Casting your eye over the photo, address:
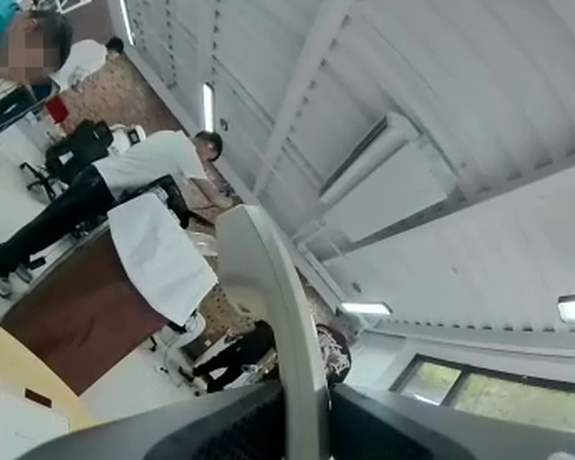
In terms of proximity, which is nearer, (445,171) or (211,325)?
(445,171)

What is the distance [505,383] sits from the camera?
6.241ft

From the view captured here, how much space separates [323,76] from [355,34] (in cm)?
55.3

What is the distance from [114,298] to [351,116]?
2360mm

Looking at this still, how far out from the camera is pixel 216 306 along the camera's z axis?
3.895m

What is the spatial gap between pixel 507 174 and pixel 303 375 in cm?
211.1

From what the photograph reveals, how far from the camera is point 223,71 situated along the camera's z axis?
3.479 metres

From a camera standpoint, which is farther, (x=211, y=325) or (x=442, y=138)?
(x=211, y=325)

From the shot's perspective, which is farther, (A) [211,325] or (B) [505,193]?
(A) [211,325]

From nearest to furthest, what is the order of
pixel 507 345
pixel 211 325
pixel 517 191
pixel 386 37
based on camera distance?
pixel 517 191, pixel 386 37, pixel 507 345, pixel 211 325

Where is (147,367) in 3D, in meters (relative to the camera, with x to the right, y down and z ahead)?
(-1.428, 1.334, 2.139)

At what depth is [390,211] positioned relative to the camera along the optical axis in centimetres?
217.5

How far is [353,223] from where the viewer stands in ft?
8.873

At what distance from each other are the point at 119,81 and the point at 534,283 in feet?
24.124

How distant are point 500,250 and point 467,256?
36.1 centimetres

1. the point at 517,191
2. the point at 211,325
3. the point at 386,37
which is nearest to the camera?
the point at 517,191

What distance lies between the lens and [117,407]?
4.401 feet

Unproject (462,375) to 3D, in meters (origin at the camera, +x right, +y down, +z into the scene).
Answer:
(2.171, 1.758, 2.392)

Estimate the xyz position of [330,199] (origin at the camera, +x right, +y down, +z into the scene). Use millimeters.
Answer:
(481, -348, 2851)

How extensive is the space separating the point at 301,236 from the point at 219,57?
120.18 inches

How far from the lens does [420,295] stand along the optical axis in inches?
117.80

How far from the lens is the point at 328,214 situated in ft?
9.735

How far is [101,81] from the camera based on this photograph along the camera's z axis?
4.386 m
